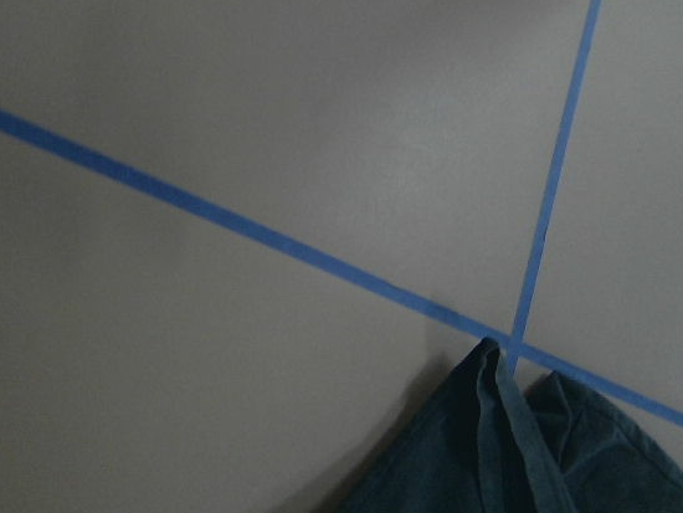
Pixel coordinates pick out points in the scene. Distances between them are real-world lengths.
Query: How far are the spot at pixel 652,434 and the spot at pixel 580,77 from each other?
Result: As the crow flies, the spot at pixel 652,434 to the spot at pixel 580,77 is 23.2 cm.
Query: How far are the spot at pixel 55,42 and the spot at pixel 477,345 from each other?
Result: As the crow flies, the spot at pixel 55,42 to the spot at pixel 477,345 is 26.1 cm.
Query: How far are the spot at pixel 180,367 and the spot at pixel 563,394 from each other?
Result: As the crow flies, the spot at pixel 180,367 to the spot at pixel 563,394 is 21.5 cm.
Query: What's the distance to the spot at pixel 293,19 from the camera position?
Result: The spot at pixel 293,19 is at a depth of 31.2 cm.
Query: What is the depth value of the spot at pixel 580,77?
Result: The spot at pixel 580,77 sits 38.1 cm from the camera.
